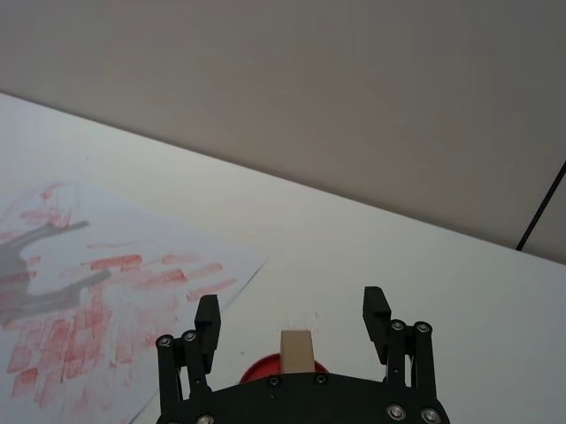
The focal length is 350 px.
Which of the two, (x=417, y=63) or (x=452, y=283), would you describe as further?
(x=417, y=63)

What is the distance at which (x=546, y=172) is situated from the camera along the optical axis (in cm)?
32.6

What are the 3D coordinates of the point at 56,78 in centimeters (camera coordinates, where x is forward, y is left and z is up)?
(54.4, 36.2, 21.2)

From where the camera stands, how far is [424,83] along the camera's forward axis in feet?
1.093

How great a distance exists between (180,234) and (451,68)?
29.8cm

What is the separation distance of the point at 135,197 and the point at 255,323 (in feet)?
0.700

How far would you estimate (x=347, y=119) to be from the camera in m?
0.379

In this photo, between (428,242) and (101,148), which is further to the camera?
(101,148)

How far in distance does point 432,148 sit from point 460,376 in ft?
0.717

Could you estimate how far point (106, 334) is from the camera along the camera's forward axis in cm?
24.3

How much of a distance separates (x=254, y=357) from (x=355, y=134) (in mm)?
256

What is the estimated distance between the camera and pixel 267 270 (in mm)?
301

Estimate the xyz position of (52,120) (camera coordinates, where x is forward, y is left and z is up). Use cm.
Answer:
(54.7, 36.9, 14.6)

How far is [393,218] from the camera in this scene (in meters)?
0.367

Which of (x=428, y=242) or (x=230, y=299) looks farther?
(x=428, y=242)

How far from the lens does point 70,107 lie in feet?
1.845

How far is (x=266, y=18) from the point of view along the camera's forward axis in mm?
366
